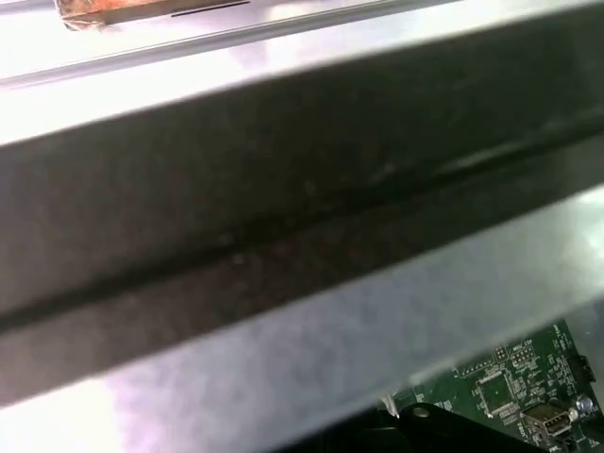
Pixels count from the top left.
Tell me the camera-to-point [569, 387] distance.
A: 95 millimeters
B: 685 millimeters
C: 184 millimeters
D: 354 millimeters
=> C
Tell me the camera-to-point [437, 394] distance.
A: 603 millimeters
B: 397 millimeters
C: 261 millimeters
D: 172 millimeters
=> D
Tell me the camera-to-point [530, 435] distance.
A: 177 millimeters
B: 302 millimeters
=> A
